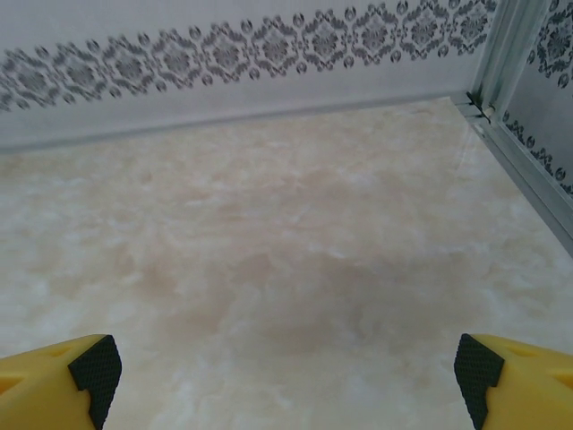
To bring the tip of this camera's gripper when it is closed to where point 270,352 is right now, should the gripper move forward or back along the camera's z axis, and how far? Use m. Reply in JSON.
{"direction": "forward", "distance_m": 0.155}

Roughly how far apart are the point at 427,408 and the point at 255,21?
40.8cm

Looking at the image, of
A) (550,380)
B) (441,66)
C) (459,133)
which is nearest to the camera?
(550,380)

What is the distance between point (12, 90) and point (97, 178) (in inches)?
6.73

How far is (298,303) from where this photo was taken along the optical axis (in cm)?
27.2

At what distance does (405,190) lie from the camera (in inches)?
13.48

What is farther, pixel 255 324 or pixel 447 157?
pixel 447 157

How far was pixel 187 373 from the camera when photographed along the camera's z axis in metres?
0.243

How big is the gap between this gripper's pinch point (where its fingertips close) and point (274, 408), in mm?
156

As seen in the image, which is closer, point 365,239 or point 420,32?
point 365,239

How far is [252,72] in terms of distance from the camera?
17.36 inches

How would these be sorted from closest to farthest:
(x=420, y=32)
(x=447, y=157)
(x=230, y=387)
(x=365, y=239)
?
(x=230, y=387) → (x=365, y=239) → (x=447, y=157) → (x=420, y=32)

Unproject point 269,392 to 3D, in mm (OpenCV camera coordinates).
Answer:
(-12, 114, 230)

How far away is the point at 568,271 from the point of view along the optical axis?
26.9 cm

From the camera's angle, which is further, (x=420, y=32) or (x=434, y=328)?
(x=420, y=32)

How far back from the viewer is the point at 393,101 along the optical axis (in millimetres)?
462

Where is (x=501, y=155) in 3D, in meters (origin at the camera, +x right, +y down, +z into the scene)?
(0.235, -0.069, 0.381)

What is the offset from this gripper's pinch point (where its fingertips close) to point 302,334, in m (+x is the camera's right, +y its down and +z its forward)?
(0.011, 0.048, 0.162)

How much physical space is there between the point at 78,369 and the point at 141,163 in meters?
0.364

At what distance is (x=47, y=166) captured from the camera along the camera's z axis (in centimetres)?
42.0

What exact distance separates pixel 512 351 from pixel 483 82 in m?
0.486

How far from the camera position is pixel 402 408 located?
217 millimetres

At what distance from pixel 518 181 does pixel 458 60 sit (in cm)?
19.5

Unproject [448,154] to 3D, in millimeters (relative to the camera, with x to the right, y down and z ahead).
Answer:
(173, -68, 372)

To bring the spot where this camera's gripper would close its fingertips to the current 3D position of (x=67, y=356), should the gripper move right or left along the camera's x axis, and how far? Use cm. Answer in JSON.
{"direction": "left", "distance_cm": 4.9}

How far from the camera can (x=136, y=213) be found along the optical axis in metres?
0.353

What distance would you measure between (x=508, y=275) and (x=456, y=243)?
0.148 ft
